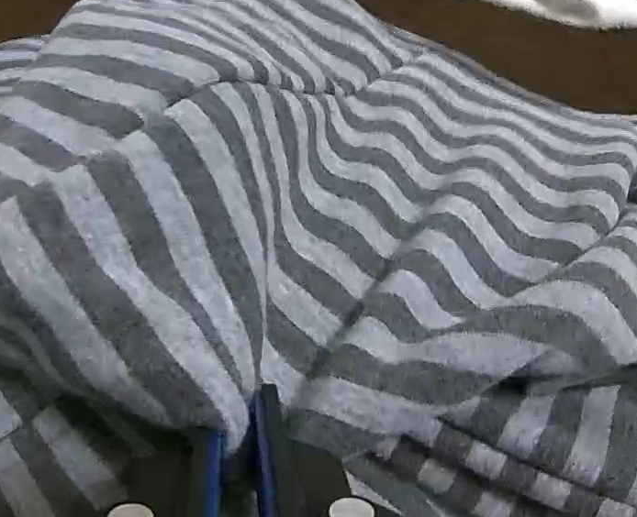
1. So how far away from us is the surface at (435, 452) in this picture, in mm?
Estimated at 142 millimeters.
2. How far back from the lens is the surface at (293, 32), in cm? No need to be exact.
The depth is 25 centimeters.
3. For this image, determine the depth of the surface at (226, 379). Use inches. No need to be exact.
Roughly 5 inches.
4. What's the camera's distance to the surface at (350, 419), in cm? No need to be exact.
13 centimeters or so.
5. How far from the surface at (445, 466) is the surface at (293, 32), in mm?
approx 197 millimeters
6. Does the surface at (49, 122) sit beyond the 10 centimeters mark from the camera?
Yes.
